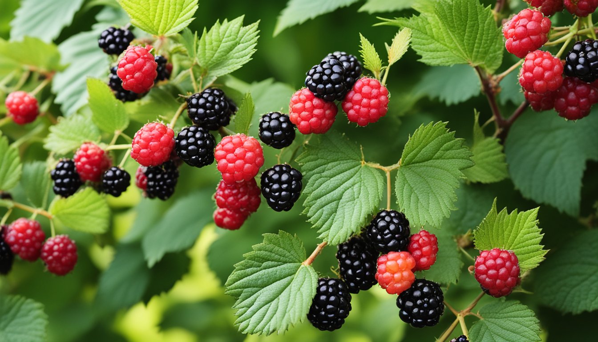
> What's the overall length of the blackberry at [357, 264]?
0.9 inches.
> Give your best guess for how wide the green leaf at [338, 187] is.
1.3 inches.
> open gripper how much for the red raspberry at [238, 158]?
0.8 inches.
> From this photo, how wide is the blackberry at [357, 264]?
0.6 inches.
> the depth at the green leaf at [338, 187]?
13.7 inches.
